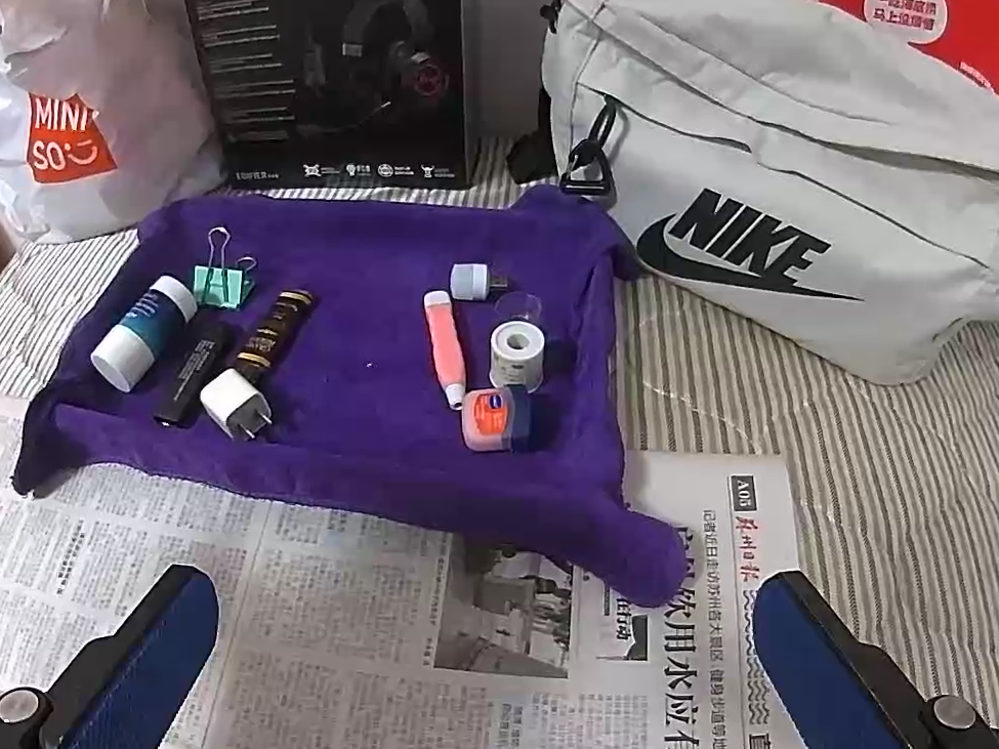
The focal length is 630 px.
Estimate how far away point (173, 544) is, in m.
0.30
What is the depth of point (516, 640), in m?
0.27
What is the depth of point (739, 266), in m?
0.35
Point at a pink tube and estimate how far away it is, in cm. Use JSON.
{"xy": [442, 326], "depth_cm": 36.9}
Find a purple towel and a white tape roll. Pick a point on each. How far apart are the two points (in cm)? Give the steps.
Purple towel: at (368, 437), depth ≈ 33.6 cm
White tape roll: at (515, 344), depth ≈ 34.5 cm
Gap across the image ≈ 9.4 cm
Depth gap = 34.5 - 33.6 = 0.9 cm
Straight-line distance = sqrt(gap across the image^2 + depth gap^2) = sqrt(9.4^2 + 0.9^2) = 9.4 cm
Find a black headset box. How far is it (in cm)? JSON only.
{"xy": [322, 21], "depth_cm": 37.9}
